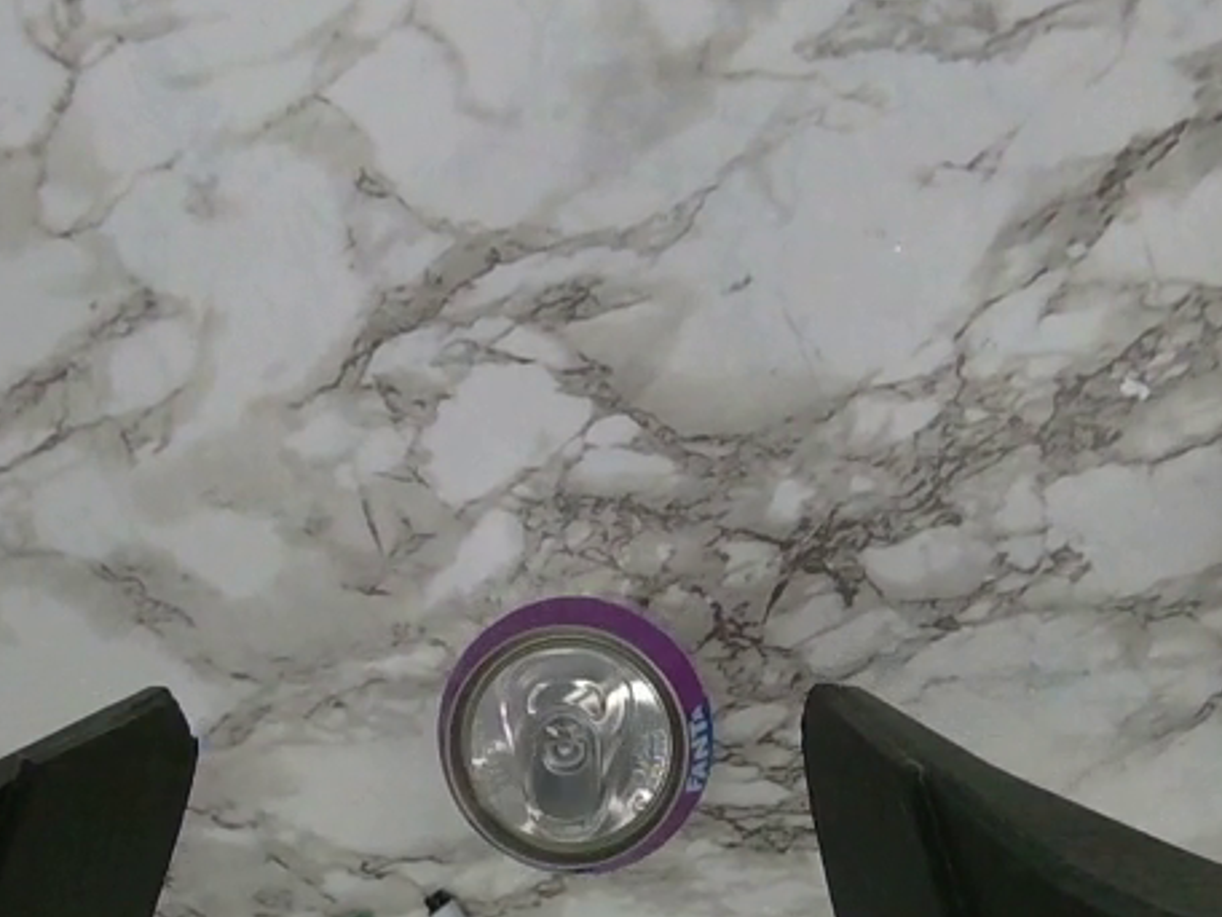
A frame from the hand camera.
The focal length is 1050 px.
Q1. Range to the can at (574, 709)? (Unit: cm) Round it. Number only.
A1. 23

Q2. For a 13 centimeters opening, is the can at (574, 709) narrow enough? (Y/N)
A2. Y

